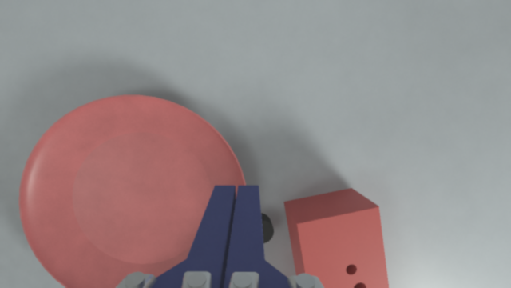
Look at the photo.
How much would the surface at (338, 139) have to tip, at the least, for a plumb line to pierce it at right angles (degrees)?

0

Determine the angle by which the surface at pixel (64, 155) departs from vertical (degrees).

64

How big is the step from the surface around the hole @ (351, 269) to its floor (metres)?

0.011

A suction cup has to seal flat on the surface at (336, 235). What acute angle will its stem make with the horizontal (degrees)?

90

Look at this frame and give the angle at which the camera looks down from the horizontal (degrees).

81

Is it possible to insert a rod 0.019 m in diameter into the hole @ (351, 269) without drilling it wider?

No

